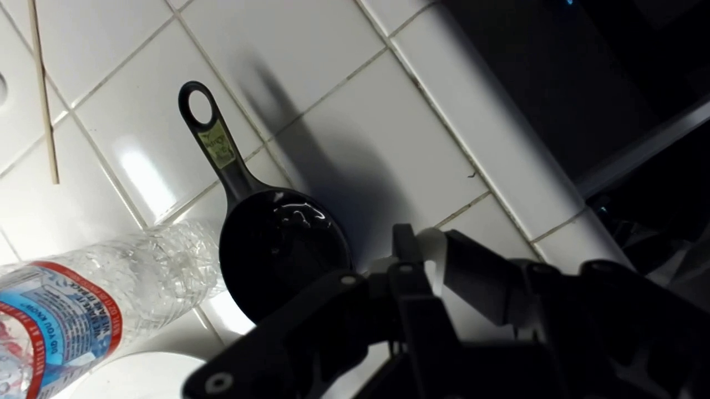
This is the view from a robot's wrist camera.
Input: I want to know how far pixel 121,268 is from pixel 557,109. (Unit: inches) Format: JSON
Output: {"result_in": 43.2}
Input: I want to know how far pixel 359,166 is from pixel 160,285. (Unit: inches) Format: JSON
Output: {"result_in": 5.4}
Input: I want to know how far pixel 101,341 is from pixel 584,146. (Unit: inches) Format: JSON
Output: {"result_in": 44.5}
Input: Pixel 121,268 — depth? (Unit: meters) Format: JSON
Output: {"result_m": 0.214}
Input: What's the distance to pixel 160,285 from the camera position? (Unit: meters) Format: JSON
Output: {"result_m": 0.229}
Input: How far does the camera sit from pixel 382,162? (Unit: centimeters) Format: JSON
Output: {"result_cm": 26.4}
